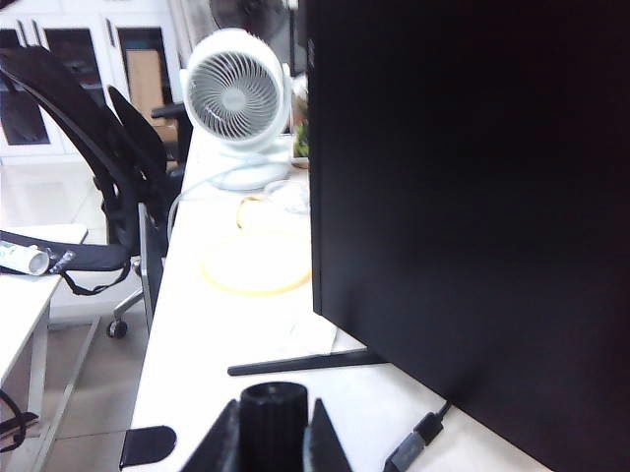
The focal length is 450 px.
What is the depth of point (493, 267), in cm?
34.1
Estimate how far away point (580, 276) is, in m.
0.295
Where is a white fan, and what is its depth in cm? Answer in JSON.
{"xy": [234, 81], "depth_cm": 90.2}
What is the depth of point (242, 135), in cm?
94.8
